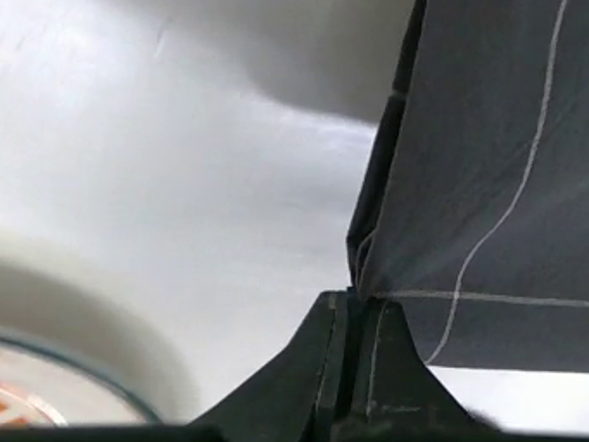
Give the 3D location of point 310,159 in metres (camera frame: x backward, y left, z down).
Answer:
(-0.194, -0.005, -0.017)

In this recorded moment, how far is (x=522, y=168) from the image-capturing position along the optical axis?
18.0 cm

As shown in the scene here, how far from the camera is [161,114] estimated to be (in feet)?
0.576

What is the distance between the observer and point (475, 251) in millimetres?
187

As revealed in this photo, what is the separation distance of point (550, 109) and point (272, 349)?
0.131m

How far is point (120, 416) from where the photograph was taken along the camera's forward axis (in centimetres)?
24.5

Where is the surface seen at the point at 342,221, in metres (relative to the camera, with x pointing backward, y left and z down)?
(-0.214, -0.016, 0.000)

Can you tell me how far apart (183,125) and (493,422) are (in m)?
0.231

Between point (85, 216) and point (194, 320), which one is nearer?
point (85, 216)

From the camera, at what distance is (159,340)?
23.1 cm

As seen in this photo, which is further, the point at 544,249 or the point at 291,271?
the point at 291,271

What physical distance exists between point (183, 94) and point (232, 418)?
0.351 ft

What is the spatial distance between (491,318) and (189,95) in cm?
10.6

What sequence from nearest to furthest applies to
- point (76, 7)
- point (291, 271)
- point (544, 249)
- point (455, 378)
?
point (76, 7), point (544, 249), point (291, 271), point (455, 378)

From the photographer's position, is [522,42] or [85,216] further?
[85,216]

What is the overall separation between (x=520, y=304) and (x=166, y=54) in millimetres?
122

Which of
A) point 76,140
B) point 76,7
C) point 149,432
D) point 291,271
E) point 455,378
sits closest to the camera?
point 149,432

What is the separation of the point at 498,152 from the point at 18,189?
0.124 m

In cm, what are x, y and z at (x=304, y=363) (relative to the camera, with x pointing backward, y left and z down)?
(-10.4, -0.2, 2.2)

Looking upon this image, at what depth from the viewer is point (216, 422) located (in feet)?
0.268

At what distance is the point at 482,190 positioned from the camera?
0.583ft

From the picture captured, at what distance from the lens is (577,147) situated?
183 mm

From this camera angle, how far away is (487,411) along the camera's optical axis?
31.9cm
